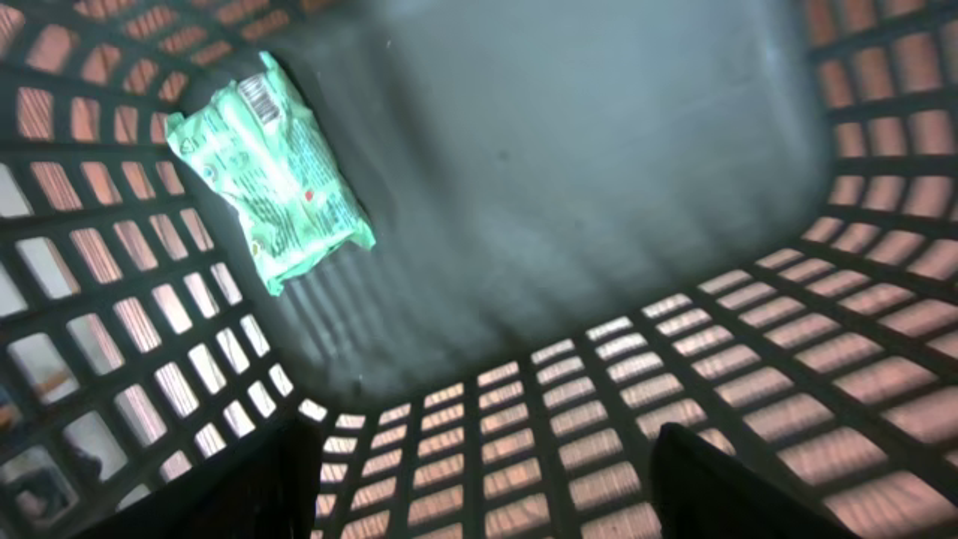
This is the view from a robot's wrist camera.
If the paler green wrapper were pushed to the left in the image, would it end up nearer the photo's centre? no
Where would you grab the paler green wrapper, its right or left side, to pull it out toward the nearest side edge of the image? left
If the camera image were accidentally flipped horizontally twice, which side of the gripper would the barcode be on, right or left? left
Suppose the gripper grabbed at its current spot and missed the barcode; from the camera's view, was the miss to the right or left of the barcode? right
